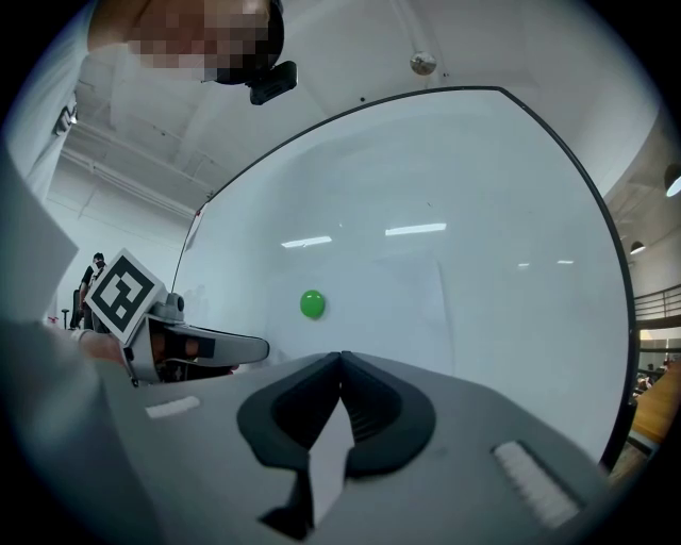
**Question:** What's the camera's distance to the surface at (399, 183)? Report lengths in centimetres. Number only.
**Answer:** 17.2

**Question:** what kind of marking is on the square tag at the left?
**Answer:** it has a blocky black and white pattern, like a fiducial marker.

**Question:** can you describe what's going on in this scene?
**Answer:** a fisheye view looks past a gripper's dark jaws toward a large whiteboard with a round green thing on it. another gripper with a square tag is reaching in from the left, and a hand is up near the top. the room has a white ceiling, and someone is standing in the background on the left.

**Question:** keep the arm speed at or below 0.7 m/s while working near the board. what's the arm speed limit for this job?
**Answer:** 0.7 m/s

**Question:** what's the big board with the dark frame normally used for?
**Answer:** writing and drawing with markers

